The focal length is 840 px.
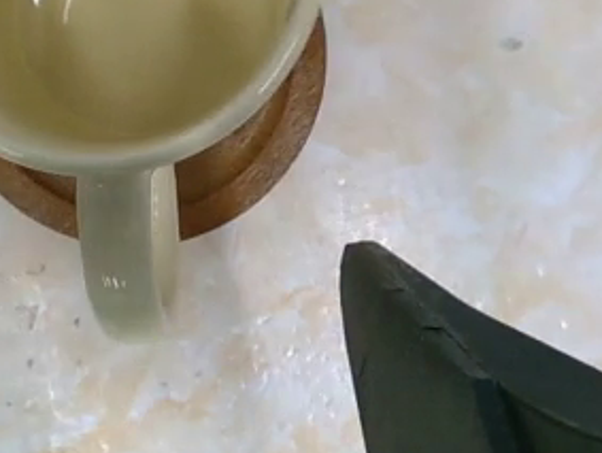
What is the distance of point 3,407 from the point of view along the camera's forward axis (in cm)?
24.0

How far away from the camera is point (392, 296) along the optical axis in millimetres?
121

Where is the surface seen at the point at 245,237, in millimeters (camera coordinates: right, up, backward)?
(-17, -3, -247)

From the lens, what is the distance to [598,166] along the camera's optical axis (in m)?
0.260

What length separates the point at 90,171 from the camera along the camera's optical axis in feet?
0.435

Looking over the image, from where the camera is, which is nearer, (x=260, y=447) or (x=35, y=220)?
(x=35, y=220)

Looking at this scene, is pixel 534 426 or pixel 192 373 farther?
pixel 192 373

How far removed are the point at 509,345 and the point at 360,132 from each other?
0.508 ft

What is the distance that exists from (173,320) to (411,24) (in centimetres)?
11.3

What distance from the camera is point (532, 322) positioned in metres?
0.259

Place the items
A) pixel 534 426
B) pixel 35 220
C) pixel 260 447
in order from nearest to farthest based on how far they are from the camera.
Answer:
pixel 534 426
pixel 35 220
pixel 260 447

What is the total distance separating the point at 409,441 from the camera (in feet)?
0.377

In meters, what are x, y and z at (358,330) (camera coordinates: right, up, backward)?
(0.009, -0.017, -0.142)

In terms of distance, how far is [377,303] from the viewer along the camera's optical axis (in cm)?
12.9

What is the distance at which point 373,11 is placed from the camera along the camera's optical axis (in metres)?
0.249

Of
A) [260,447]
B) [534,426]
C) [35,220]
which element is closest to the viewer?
[534,426]

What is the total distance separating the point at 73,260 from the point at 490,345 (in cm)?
16.5

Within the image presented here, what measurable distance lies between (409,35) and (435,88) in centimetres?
1.8

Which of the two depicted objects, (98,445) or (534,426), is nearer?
(534,426)

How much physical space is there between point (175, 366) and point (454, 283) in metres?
0.085

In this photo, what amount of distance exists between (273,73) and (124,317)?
6.3cm

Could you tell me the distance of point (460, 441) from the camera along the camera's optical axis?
0.096m

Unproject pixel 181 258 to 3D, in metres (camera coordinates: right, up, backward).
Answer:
(-0.035, -0.009, -0.244)
